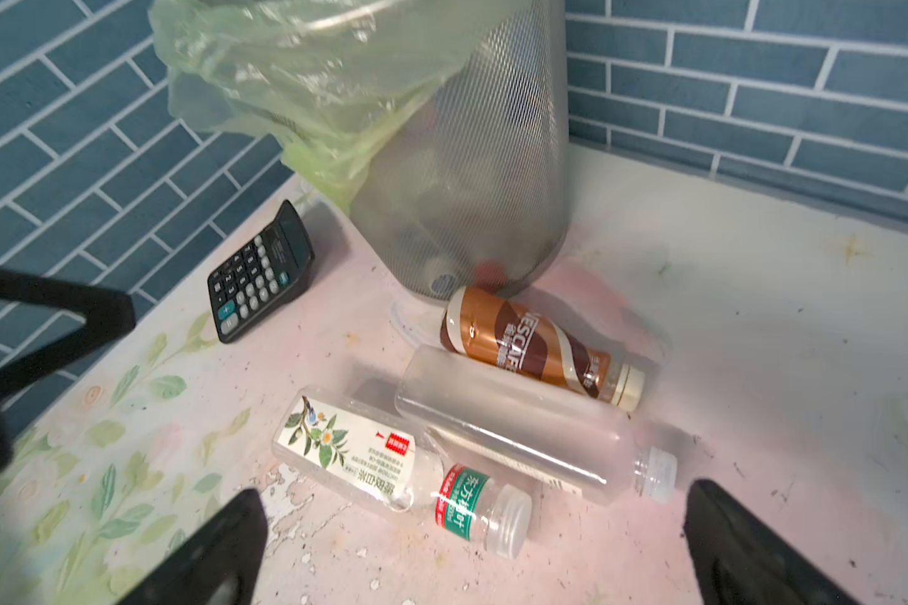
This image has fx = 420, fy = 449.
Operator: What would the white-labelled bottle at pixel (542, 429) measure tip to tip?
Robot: roughly 20.2 centimeters
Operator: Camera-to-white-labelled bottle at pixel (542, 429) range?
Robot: roughly 29.6 centimeters
